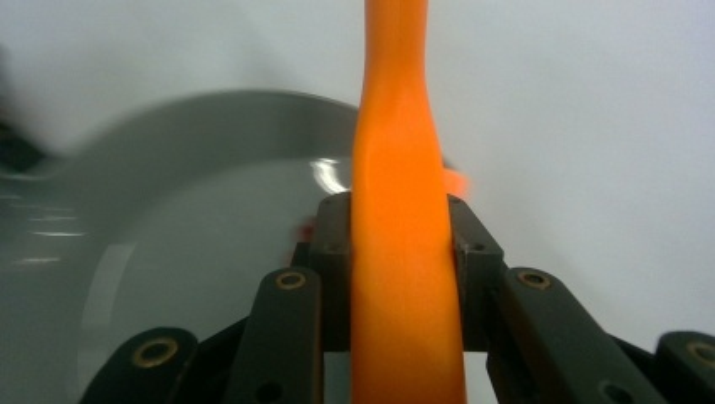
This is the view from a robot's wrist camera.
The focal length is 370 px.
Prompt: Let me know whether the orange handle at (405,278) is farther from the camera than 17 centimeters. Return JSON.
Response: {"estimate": false}

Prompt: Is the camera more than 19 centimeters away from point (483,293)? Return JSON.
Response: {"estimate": false}

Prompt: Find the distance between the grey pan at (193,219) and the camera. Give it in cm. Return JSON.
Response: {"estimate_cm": 16.8}

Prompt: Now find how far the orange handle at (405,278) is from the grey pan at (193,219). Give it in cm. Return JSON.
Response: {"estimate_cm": 12.5}

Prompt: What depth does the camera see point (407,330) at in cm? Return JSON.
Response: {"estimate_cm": 7.3}

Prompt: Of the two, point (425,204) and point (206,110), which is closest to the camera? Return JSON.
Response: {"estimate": "point (425,204)"}

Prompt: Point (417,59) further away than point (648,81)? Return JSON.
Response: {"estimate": false}

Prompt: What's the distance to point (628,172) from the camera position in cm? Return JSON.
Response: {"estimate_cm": 16.3}

